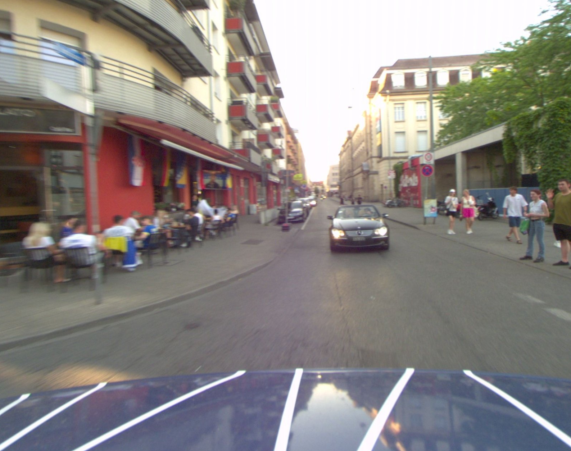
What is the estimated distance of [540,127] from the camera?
13546mm

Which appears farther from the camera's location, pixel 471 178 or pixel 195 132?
pixel 471 178

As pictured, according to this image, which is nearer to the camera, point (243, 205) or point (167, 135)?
point (167, 135)

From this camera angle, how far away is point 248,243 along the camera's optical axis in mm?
13163

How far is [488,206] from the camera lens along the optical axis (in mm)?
16352

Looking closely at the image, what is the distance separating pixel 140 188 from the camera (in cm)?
1041

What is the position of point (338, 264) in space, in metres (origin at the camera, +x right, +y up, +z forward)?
(1.37, -0.98, 8.47)

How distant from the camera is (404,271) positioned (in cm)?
728

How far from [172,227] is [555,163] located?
14.9 m

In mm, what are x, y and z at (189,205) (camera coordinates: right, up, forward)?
(-4339, 921, 15116)

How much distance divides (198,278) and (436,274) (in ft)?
16.8

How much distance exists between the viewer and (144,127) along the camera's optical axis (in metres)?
9.70

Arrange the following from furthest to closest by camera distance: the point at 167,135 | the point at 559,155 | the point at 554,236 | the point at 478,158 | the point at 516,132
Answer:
the point at 478,158
the point at 516,132
the point at 559,155
the point at 167,135
the point at 554,236

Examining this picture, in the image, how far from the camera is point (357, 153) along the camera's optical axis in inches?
3027

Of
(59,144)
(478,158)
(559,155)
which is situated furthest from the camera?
(478,158)

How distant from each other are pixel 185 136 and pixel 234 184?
11.4 meters

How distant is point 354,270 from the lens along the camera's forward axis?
300 inches

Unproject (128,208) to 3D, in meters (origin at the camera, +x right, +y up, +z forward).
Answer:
(-4.88, 0.55, 10.43)

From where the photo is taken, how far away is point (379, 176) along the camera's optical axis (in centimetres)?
5611

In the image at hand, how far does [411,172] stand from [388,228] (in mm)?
19898

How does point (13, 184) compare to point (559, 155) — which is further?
point (13, 184)

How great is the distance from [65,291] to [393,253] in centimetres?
786

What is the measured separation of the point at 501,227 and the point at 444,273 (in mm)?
9412
